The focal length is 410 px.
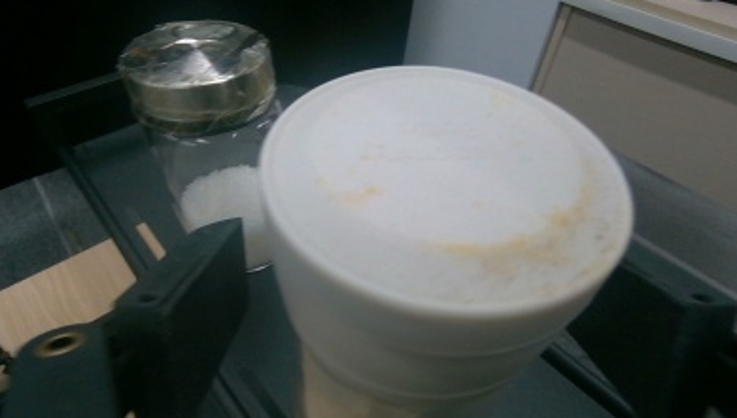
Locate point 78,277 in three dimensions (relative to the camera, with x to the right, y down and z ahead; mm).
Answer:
(-385, 90, 534)

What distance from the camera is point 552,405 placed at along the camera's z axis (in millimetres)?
155

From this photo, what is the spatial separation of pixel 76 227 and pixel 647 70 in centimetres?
188.8

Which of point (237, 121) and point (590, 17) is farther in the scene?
point (590, 17)

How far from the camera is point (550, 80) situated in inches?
54.63

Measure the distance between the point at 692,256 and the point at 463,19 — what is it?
1.190 meters

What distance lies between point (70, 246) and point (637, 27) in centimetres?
184.7

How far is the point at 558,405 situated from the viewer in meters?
0.155

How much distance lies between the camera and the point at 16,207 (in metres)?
1.448

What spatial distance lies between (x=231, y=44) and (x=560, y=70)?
144.7 centimetres

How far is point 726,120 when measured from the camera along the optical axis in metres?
1.134

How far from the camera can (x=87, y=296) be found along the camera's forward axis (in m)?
0.516

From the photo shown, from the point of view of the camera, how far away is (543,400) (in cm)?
15.6

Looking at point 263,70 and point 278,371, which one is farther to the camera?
point 278,371

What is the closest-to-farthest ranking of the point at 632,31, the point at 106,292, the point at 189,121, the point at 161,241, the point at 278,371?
the point at 189,121, the point at 278,371, the point at 161,241, the point at 106,292, the point at 632,31

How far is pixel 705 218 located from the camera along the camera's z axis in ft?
5.366

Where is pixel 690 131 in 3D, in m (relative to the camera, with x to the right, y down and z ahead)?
(0.939, -0.226, 1.201)

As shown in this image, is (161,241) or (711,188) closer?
(161,241)

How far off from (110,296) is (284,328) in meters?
0.456

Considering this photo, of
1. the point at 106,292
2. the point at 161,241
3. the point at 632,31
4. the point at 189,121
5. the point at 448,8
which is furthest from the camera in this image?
the point at 448,8

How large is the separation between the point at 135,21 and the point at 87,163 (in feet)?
3.583

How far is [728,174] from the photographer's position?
3.926 feet

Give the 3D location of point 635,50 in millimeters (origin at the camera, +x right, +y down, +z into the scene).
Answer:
(769, -456, 1186)
